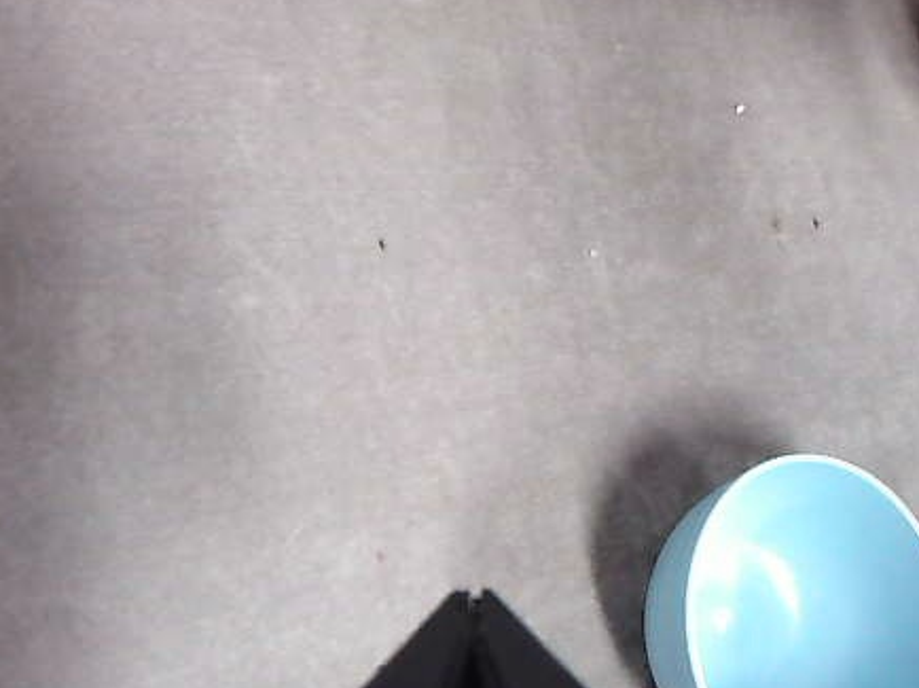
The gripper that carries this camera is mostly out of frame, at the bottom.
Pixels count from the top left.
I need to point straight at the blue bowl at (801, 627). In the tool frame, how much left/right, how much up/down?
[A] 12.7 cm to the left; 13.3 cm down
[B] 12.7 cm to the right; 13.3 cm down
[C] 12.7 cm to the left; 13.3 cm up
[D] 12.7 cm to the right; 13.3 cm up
B
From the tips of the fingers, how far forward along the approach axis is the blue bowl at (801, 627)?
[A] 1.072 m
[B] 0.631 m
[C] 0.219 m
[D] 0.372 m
C
